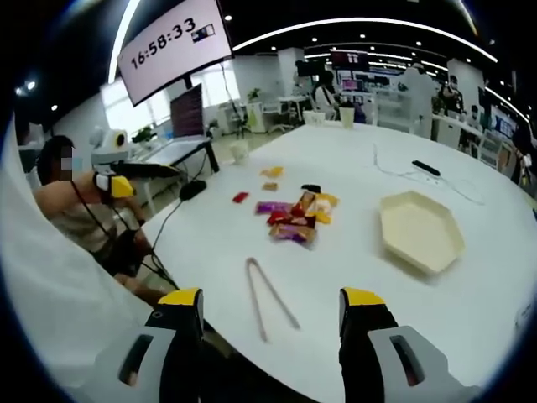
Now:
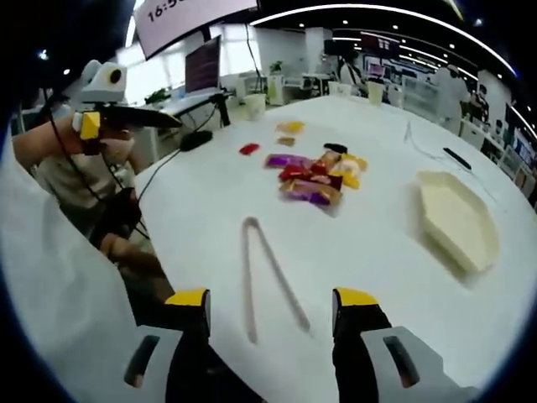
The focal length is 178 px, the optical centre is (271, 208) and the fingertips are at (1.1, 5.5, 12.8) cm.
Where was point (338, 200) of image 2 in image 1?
[313, 237]
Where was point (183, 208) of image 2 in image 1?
[196, 254]
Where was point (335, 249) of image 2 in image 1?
[313, 274]
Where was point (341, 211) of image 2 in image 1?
[316, 245]
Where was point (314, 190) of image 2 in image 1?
[293, 232]
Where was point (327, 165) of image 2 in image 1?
[304, 207]
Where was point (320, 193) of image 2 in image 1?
[299, 234]
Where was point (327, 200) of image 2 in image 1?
[304, 238]
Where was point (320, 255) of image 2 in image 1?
[303, 280]
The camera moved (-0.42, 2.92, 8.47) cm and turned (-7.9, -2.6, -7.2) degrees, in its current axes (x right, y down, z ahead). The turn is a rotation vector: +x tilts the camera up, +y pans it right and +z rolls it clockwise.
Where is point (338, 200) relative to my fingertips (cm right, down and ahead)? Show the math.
In image 1: (313, 237)
Lens distortion: too large to triangulate
Estimated depth ≈ 21.8 cm
Right of the camera ≈ 8.6 cm
Down from the camera ≈ -1.1 cm
Offset = (right, down, depth) − fingertips = (8.6, -1.1, 21.8) − (1.1, 5.5, 12.8) = (7.5, -6.6, 9.0) cm
Between the fingers? no
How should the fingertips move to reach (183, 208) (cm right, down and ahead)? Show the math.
In image 1: (196, 254)
Lens distortion: small
Corrected for the turn = (196, 254) rotated by (7.9, 2.6, 7.2) degrees = (203, 219)
Shift in x = 203 − 183 = 20 px
Pixels from centre = 203 − 271 = -68 px
Depth = (focal length × move right − pixels from centre × move ahead) / shift = (178 × (-0.42) − (-68) × 8.47) / 20 = (-74.76 − (-575.96)) / 20 = 501.2 / 20 = 25.1 cm
Right of the camera ≈ -13.6 cm
Down from the camera ≈ 0.0 cm
Offset = (right, down, depth) − fingertips = (-13.6, 0.0, 25.1) − (1.1, 5.5, 12.8) = (-14.7, -5.5, 12.3) cm
Between the fingers? no
